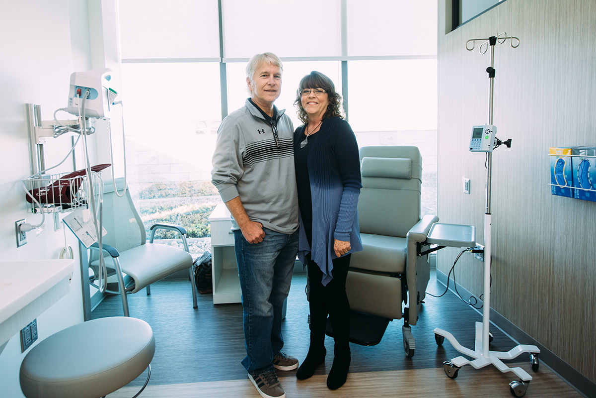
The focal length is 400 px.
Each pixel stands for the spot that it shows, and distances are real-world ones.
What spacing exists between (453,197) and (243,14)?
225 centimetres

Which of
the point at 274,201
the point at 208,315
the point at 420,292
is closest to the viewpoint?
the point at 274,201

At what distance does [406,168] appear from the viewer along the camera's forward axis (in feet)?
8.50

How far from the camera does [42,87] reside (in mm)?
1859

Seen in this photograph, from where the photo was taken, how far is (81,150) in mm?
2336

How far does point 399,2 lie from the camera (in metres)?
3.33

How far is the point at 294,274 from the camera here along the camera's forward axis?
3604 mm

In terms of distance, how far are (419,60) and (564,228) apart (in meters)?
2.05

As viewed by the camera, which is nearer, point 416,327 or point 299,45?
point 416,327

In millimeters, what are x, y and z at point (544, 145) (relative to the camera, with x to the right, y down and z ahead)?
(1248, -273, 2004)

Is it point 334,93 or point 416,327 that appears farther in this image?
point 416,327

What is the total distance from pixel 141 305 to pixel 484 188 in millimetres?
2559

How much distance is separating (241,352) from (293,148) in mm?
1213

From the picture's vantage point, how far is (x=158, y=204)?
11.4 ft

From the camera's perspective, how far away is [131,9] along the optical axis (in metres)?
3.22

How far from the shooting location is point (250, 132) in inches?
69.2

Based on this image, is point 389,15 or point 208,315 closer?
point 208,315

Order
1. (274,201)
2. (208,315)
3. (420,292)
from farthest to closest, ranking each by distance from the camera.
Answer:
(208,315), (420,292), (274,201)

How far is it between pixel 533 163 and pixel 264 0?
95.2 inches

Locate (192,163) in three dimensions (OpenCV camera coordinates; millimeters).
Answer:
(-925, -307, 3465)

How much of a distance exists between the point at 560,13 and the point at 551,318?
1477 millimetres

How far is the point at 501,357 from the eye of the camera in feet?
6.51

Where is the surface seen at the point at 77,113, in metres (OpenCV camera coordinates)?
(-0.91, -0.36, 1.64)
